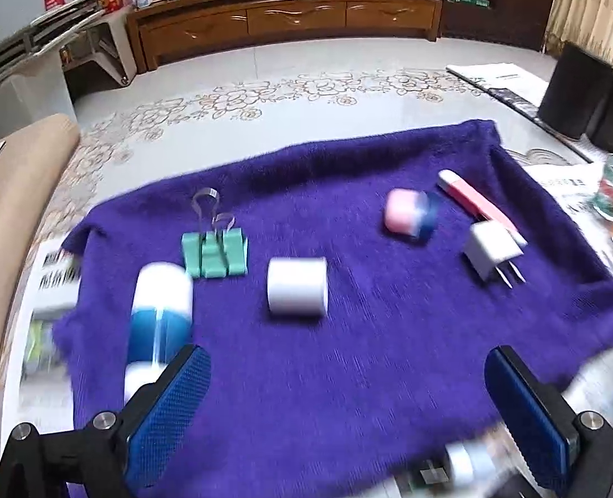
**Question:** what is the distance from camera to the purple cloth at 354,367 minus the distance to the spot at pixel 173,399
In mm, please. Format: JSON
**Answer:** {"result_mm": 83}

**Question:** What distance is the spot at pixel 245,104 from the camera at in mm? Format: JSON
**Answer:** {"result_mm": 369}

**Question:** Estimate depth: the spot at pixel 579,265. In mm, please. Format: JSON
**Answer:** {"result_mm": 177}

**Question:** Along the viewing direction, how far away is the spot at pixel 546,310 in mm? Format: JSON
**Answer:** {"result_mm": 178}

**Question:** Depth reading at the spot at pixel 409,124 in mm? Format: JSON
**Answer:** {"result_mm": 328}

